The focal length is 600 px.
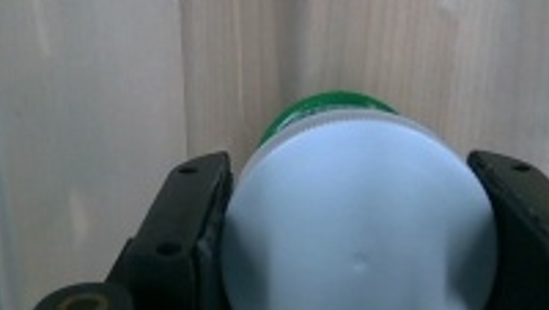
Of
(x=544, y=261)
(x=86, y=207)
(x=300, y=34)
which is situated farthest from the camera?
(x=86, y=207)

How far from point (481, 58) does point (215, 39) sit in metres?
0.069

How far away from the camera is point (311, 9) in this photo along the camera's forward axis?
0.151m

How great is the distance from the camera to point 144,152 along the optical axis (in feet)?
0.546

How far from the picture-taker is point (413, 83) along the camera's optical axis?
0.154 metres

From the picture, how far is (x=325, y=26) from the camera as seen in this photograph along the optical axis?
152 millimetres

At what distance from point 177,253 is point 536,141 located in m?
0.116

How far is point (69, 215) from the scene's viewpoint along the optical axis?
17.4 cm

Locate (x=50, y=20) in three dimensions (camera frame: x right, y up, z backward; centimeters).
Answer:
(-5.8, 3.5, -15.8)

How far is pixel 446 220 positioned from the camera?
0.084 m

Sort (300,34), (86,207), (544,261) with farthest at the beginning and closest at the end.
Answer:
(86,207)
(300,34)
(544,261)

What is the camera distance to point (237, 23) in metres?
0.154

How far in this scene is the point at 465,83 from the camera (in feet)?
0.502

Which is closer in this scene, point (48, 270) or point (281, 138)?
point (281, 138)

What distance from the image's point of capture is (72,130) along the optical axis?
167mm

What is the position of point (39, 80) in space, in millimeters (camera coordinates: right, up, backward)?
(-63, 20, -163)

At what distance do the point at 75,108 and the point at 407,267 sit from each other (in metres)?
0.112

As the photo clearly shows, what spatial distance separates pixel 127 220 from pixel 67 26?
0.056 metres

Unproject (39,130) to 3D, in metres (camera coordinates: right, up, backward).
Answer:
(-0.065, 0.007, -0.167)

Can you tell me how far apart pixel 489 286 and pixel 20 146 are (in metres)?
0.134

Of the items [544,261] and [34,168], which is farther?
[34,168]
